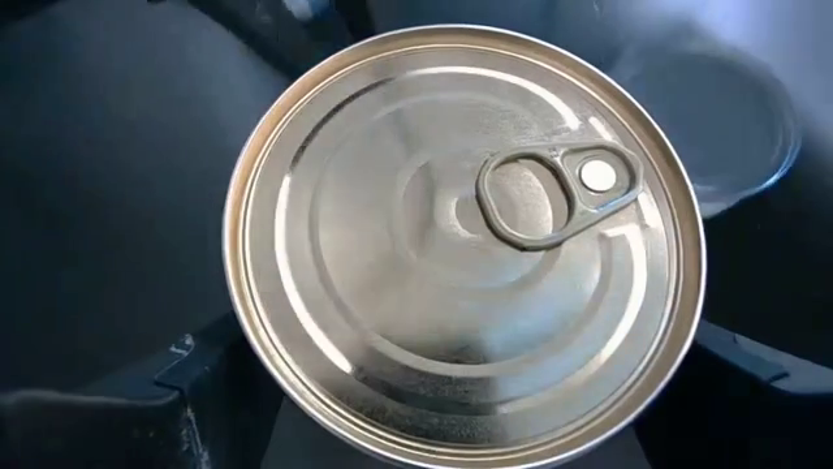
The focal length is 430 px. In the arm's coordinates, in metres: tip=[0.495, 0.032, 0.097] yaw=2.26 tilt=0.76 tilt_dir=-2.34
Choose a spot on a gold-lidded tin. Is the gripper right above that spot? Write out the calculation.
Gold-lidded tin: pixel (465, 241)
Going straight down, the gripper lands at: (459, 307)
Offset right in the picture ≈ 0.002 m
Offset up in the picture ≈ 0.005 m
Picture right, in the arm's axes = (cos(yaw), sin(yaw)) = (cos(2.26), sin(2.26)) = (-0.636, 0.772)
Picture up, in the arm's axes = (-sin(yaw), cos(yaw)) = (-0.772, -0.636)
Move = offset right × picture right + offset up × picture up = 0.002 × (-0.636, 0.772) + 0.005 × (-0.772, -0.636) = (-0.005, -0.002) m
Goal = tip + move = (0.495, 0.032) + (-0.005, -0.002) = (0.490, 0.030) m
Distance to move = √((-0.005)² + (-0.002)²) = 0.005 m
Lined up (within 0.02 m)? 0.005 < 0.02, so yes
